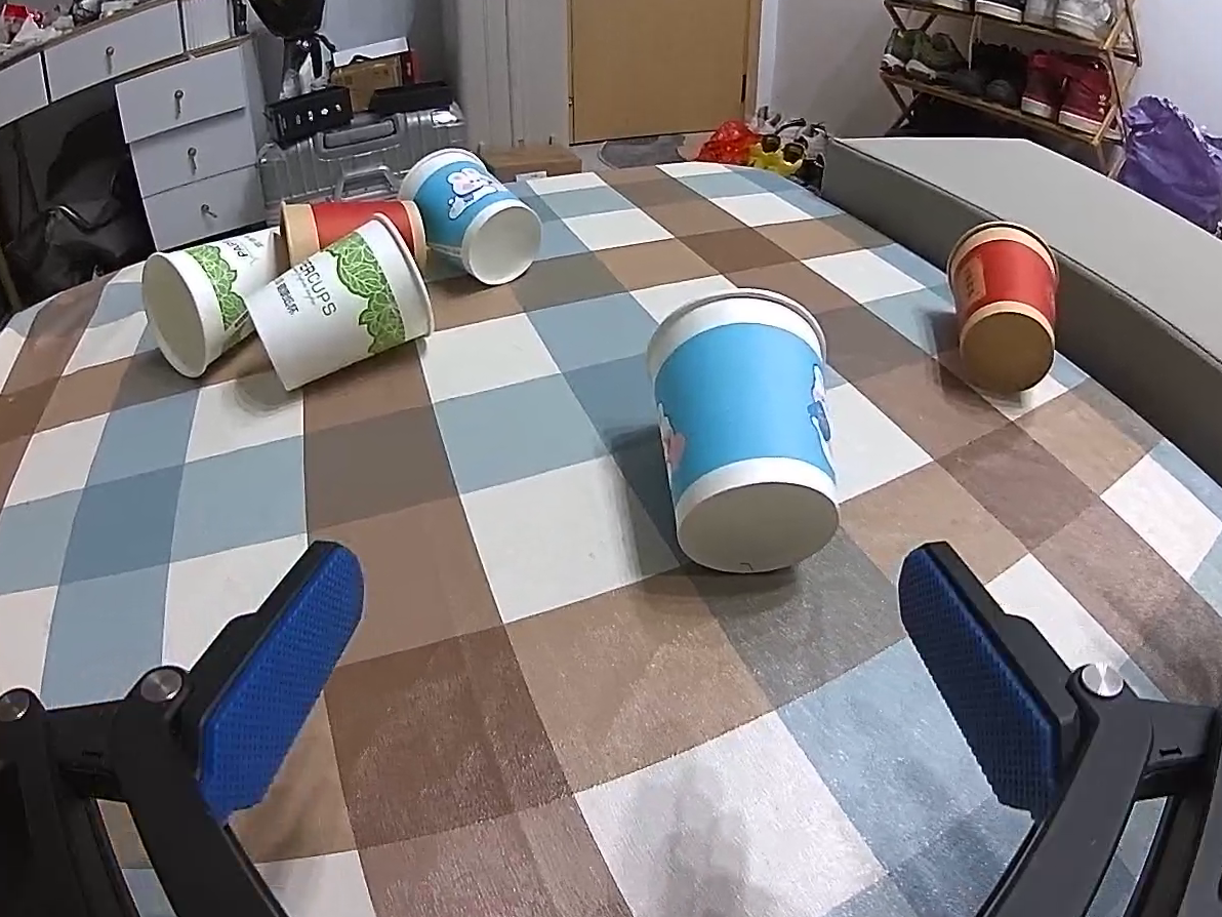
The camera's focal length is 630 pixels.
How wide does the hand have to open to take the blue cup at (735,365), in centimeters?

The blue cup at (735,365): about 5.6 centimeters.

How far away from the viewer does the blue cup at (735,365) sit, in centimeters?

I'd estimate 21.1 centimeters.

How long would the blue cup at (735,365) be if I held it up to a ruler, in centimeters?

Probably 10.1 centimeters.

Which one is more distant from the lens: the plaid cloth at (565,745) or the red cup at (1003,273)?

My answer is the red cup.

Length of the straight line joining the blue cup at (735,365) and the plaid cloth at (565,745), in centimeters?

approx 13.3 centimeters

